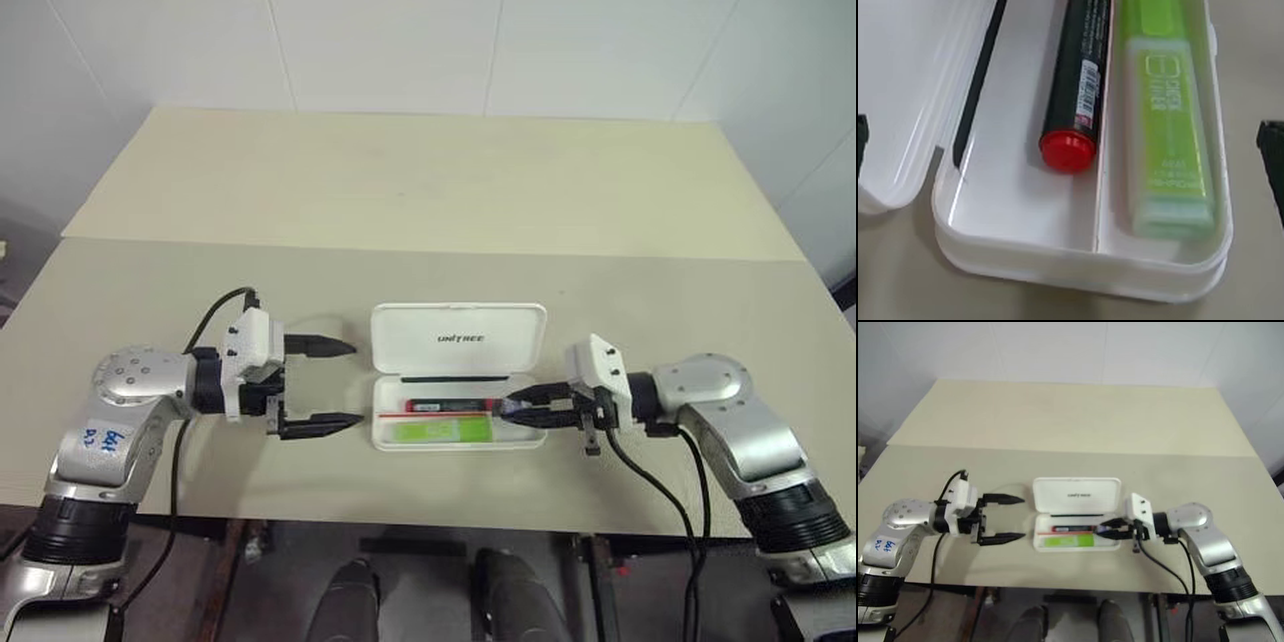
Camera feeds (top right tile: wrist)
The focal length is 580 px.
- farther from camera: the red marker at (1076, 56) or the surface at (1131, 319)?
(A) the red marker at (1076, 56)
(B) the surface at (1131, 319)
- A
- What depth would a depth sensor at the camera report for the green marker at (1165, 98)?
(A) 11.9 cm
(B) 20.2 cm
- B
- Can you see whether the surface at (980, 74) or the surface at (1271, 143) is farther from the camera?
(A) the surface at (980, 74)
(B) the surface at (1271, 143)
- A
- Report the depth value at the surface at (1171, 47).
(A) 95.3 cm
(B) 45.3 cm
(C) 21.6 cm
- C
